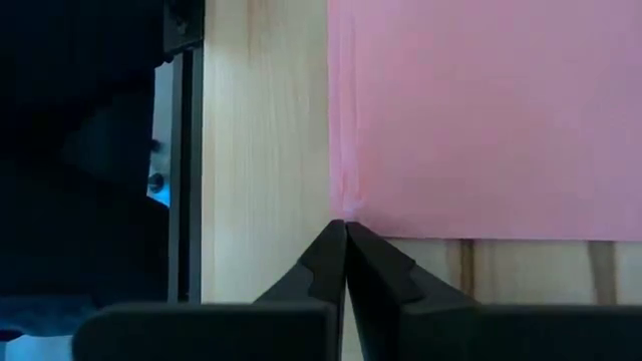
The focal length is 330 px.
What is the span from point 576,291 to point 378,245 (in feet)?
0.177

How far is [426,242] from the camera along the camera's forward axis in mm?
102

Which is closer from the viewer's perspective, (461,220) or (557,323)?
(557,323)

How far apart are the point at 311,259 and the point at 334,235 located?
1.7 cm

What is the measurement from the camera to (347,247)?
0.089m

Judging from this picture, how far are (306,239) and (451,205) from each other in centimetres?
4.9

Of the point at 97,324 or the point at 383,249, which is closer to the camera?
the point at 97,324

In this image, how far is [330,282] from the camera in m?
0.065

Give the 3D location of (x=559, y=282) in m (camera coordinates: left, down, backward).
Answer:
(-0.064, 0.027, -0.087)

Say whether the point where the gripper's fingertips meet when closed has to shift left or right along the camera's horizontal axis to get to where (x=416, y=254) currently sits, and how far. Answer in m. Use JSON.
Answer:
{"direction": "right", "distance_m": 0.019}

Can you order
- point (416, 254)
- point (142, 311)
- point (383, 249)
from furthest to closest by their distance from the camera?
point (416, 254) → point (383, 249) → point (142, 311)

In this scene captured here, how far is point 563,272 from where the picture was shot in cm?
8.7

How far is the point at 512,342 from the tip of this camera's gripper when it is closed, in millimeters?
73

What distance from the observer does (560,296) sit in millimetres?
87

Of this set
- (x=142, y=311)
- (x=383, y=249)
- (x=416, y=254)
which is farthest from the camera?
(x=416, y=254)

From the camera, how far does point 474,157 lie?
9.8 centimetres

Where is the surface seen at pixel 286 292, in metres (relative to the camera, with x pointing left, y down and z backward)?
(0.006, 0.021, -0.061)

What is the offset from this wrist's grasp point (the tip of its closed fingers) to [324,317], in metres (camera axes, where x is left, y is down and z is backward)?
(0.010, -0.004, 0.074)

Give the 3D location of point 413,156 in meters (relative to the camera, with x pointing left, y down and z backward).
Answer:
(-0.029, -0.008, -0.104)

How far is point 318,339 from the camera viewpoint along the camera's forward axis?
0.037 metres

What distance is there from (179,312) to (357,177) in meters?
0.082

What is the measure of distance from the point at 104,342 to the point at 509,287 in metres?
0.096

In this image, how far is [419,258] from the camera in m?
0.102

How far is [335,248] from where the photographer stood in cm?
8.2

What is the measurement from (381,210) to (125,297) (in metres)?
0.257

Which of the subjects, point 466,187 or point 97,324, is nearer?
point 97,324
